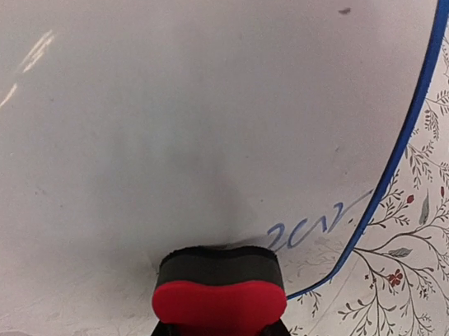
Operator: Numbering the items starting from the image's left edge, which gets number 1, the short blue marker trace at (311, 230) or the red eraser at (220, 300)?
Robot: the red eraser
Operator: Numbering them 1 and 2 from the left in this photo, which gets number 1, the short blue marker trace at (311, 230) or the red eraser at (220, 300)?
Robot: the red eraser
